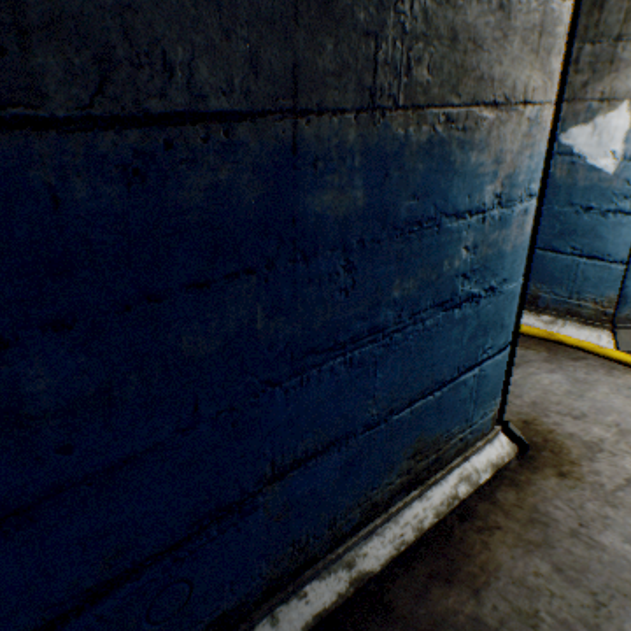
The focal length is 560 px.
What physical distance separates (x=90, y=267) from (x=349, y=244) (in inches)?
29.8

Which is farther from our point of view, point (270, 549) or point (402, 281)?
point (402, 281)

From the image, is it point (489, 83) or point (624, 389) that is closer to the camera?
point (489, 83)

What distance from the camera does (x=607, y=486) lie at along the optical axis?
2.60m

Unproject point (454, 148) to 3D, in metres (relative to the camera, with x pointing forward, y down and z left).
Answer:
(1.83, -0.51, -0.43)

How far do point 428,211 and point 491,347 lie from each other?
0.88 metres

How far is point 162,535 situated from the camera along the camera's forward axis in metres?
1.30

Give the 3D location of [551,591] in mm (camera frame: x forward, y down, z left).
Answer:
(1995, 1019, -861)

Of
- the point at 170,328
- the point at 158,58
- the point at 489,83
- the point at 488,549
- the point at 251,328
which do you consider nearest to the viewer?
the point at 158,58

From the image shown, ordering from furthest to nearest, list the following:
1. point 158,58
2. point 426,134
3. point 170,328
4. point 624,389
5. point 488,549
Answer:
point 624,389, point 488,549, point 426,134, point 170,328, point 158,58

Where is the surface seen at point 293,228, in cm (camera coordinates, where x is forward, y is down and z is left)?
(140, -20, 6)

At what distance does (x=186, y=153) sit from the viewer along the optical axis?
1.13m

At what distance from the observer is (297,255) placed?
143 cm

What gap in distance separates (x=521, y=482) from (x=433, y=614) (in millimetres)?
946

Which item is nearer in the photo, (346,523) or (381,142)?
(381,142)

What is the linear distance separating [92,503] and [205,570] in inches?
18.7

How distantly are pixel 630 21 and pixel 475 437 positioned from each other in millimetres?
2773

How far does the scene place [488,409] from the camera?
2.60 m

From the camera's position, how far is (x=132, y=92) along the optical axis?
1014mm

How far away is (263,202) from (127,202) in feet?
1.16

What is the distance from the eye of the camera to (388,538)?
210 cm

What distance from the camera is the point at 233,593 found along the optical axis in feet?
5.15

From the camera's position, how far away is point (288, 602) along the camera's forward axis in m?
1.76
